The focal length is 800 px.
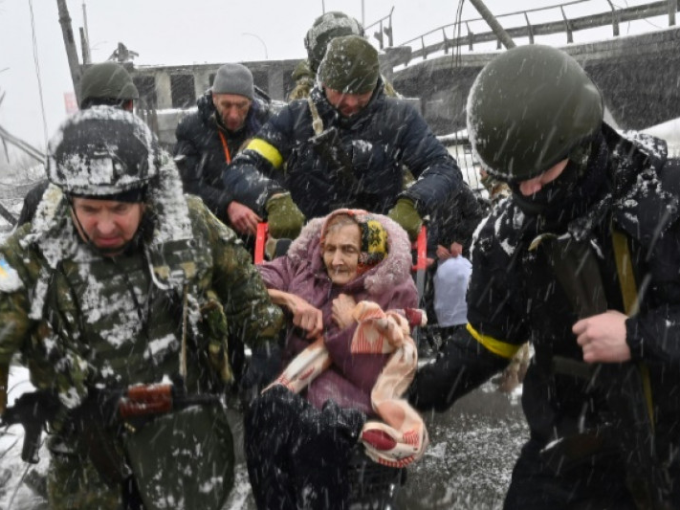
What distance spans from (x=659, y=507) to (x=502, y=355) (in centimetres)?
70

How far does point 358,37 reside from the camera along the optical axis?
14.5ft

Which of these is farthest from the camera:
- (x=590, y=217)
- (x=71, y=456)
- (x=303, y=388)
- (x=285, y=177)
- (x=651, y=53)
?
(x=651, y=53)

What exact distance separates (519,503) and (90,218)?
165 centimetres

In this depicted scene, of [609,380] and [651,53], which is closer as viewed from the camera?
[609,380]

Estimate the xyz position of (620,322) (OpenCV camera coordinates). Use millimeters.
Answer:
(769, 186, 2196)

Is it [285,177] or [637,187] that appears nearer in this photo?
[637,187]

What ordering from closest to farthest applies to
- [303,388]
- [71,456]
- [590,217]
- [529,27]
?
[590,217] → [71,456] → [303,388] → [529,27]

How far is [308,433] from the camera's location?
124 inches

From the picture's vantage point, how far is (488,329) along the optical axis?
277 centimetres

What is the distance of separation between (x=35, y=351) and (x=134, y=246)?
46cm

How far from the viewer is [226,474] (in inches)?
111

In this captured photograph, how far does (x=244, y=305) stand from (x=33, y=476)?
8.29ft

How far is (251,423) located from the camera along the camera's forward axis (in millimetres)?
3329

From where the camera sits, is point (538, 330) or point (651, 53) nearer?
point (538, 330)

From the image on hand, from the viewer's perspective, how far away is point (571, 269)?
7.71 ft

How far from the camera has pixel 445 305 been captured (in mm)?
6721

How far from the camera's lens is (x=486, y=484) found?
14.8 feet

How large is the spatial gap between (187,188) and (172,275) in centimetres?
314

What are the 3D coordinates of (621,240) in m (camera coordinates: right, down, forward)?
(0.81, -0.04, 2.31)

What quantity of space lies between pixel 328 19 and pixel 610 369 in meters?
4.37

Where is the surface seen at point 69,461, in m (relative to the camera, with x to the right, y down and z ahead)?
(-0.92, 0.70, 2.72)

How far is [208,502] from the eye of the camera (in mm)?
2749
